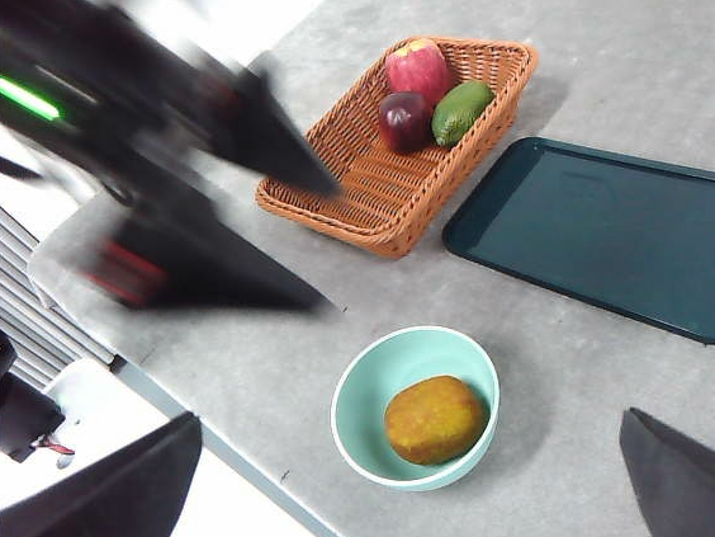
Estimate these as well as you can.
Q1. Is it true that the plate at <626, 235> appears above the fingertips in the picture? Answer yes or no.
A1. Yes.

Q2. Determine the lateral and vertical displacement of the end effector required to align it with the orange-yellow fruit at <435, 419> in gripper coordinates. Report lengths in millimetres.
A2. You'd move 16 mm right and 150 mm down.

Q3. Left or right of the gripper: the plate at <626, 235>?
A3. The answer is right.

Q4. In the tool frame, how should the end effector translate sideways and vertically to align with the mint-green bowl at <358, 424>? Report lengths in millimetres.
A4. It's 39 mm left and 169 mm down in the gripper's frame.

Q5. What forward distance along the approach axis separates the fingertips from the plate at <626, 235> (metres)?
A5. 0.36 m forward.

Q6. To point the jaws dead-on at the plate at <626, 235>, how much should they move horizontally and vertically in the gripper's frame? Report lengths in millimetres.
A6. The in-plane displacement from the gripper axis to the plate at <626, 235> amounts to 182 mm right and 60 mm down.

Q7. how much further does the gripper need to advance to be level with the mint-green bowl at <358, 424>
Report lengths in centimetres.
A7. Roughly 25 cm.

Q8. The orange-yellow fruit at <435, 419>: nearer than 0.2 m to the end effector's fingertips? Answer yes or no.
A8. no

